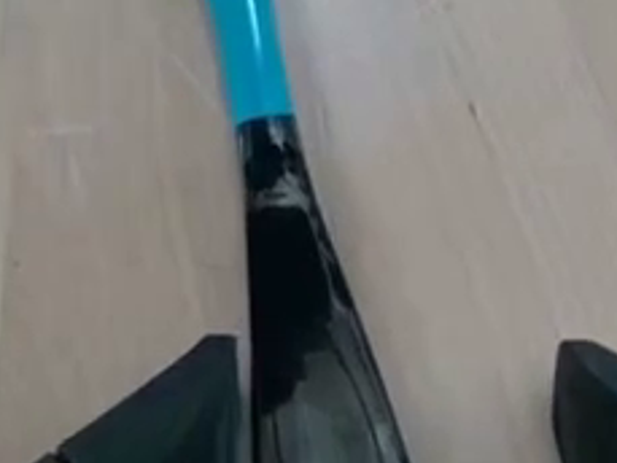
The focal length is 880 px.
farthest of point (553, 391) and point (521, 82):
point (521, 82)
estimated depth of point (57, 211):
111 mm
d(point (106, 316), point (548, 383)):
52 mm
